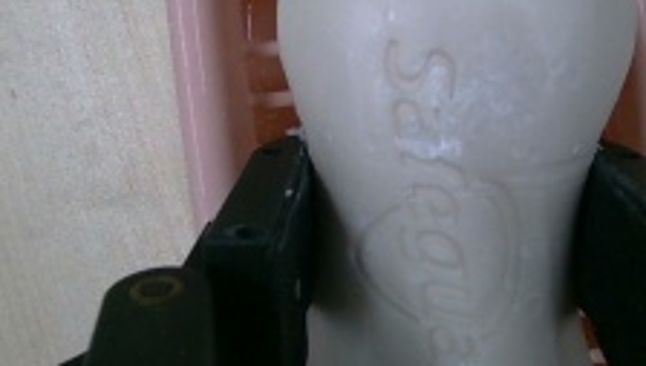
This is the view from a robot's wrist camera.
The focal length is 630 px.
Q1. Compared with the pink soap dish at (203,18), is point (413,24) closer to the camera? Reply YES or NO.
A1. YES

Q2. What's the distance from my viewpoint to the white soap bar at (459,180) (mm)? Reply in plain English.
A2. From the viewpoint of this photo, the white soap bar at (459,180) is 70 millimeters away.

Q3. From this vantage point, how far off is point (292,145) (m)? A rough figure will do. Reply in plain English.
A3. Measured from the camera, point (292,145) is 0.10 meters away.

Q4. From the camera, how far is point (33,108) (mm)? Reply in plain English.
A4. From the viewpoint of this photo, point (33,108) is 141 millimeters away.

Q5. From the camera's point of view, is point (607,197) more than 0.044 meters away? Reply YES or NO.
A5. YES

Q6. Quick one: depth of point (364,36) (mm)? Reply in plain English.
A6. The range from the camera to point (364,36) is 70 millimeters.

